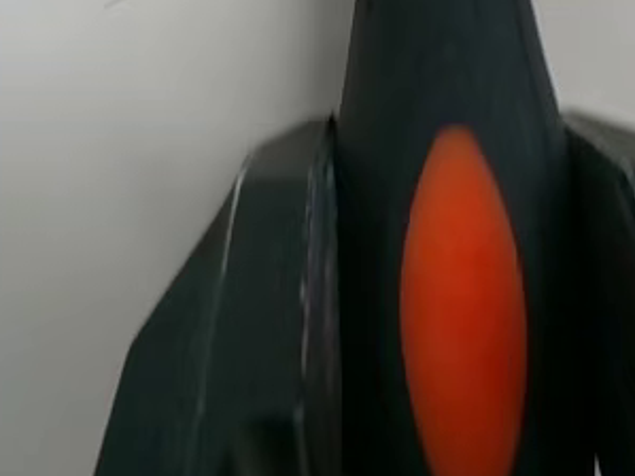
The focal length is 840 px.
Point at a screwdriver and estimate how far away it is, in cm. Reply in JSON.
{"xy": [468, 440], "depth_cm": 7.1}
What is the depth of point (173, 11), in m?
0.108
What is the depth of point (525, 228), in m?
0.075
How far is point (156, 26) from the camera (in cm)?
10.8
